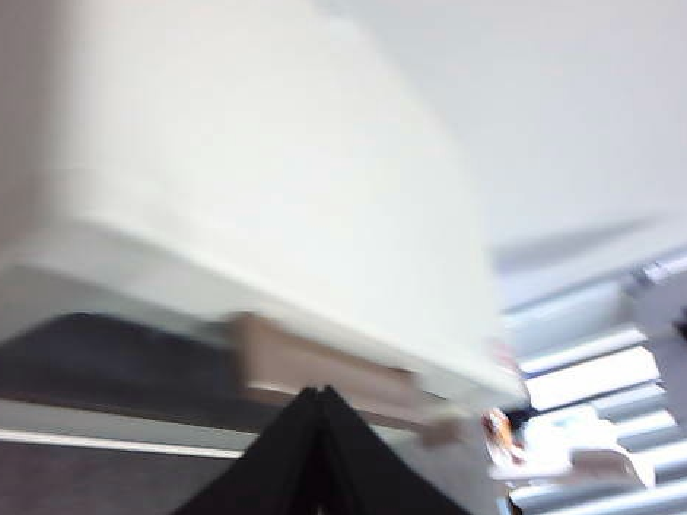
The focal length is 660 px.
Q: Does the spot at pixel (75, 467) or the spot at pixel (96, 54) sit farther from the camera?
A) the spot at pixel (75, 467)
B) the spot at pixel (96, 54)
A: A) the spot at pixel (75, 467)
Q: For the spot at pixel (592, 60) and the spot at pixel (95, 9), whose distance to the camera is larger?
A) the spot at pixel (95, 9)
B) the spot at pixel (592, 60)
A: B) the spot at pixel (592, 60)
Q: distance camera the spot at pixel (658, 288)
A) 128 cm
B) 77 cm
A: A) 128 cm
Q: hey which is further back, the spot at pixel (32, 51) or the spot at pixel (251, 382)
A) the spot at pixel (32, 51)
B) the spot at pixel (251, 382)
A: B) the spot at pixel (251, 382)
